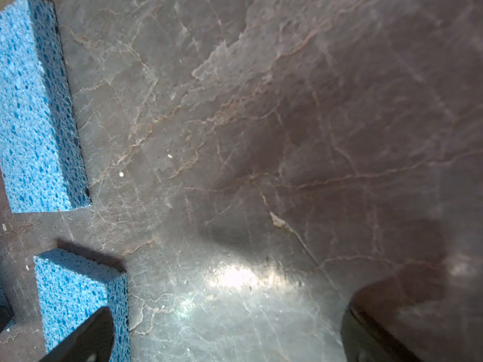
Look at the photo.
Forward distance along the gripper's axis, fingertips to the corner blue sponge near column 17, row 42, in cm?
10.4 cm

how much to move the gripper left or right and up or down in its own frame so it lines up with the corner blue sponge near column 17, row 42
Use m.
0.122 m left, then 0.097 m up

